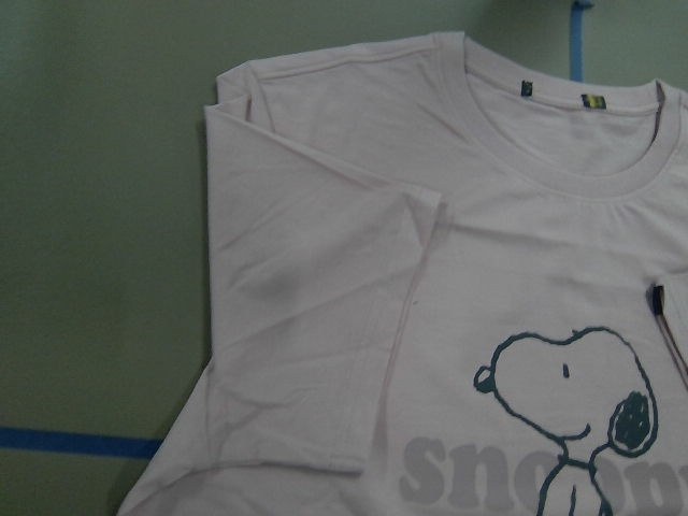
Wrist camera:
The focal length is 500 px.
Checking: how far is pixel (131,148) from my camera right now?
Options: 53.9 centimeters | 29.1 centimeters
29.1 centimeters
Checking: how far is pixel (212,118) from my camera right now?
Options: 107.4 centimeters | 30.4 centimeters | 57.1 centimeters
30.4 centimeters
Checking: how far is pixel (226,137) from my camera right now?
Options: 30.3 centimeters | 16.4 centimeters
30.3 centimeters
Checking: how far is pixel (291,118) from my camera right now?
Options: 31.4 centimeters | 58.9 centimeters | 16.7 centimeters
31.4 centimeters
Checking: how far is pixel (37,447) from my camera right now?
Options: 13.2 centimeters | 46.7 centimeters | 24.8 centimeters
24.8 centimeters
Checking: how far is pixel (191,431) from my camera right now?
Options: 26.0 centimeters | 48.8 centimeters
26.0 centimeters
